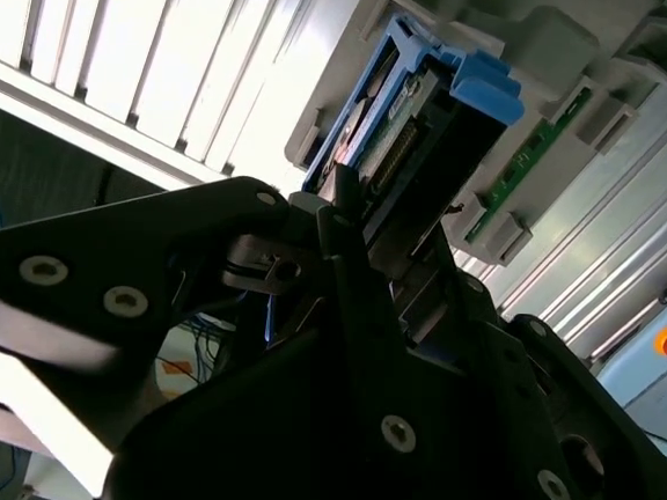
how far apart the point at 564,300 and the point at 66,7
Give it in cm.
46.3

camera to the point at 507,131 distance pls
Give it in cm.
33.3

depth of the point at 66,7
Give it in cm.
31.3

What's the distance between the point at 227,441 and the point at 277,78? Give it in cm.
30.8

Is the point at 444,342 in front of the point at 227,441, as seen from the camera? Yes or no?
No

